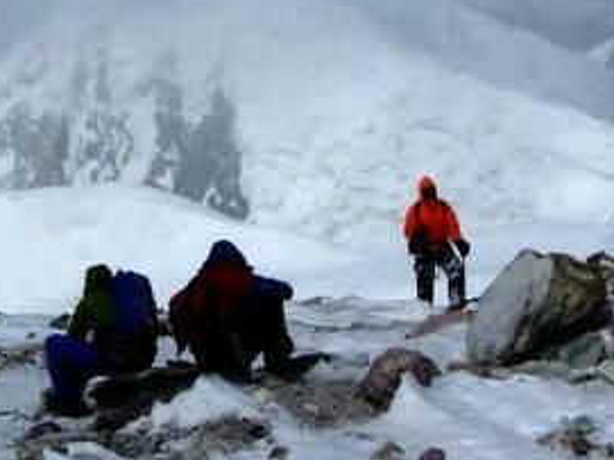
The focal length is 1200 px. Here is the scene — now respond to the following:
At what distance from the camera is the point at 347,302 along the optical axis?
17431mm

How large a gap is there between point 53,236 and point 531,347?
32686mm

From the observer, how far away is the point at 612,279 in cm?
1314

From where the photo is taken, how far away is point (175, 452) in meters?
8.37

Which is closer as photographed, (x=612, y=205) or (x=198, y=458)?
(x=198, y=458)

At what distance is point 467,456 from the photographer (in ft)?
26.6

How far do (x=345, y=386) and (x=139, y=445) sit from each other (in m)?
2.08

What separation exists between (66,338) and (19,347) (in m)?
3.37

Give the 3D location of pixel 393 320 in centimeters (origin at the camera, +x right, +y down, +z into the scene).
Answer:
(100, 107, 1436)

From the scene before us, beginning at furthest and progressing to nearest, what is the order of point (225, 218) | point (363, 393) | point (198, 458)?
point (225, 218) > point (363, 393) > point (198, 458)

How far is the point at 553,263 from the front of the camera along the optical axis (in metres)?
10.1

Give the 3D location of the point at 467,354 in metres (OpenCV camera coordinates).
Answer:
(1.38, 1.08, 10.67)

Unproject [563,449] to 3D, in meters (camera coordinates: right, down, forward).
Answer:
(1.65, 1.43, 8.07)

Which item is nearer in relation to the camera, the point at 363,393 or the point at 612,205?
the point at 363,393

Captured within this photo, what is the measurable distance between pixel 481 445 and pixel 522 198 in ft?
243

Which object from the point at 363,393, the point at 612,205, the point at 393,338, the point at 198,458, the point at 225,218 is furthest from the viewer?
the point at 612,205

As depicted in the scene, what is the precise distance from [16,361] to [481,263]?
1425 cm

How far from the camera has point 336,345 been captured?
40.1ft

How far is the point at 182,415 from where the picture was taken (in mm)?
9148

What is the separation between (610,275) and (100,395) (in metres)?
6.08

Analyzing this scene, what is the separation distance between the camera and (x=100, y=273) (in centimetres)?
1003

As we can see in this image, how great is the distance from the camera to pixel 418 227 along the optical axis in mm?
15274

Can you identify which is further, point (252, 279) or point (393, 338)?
point (393, 338)
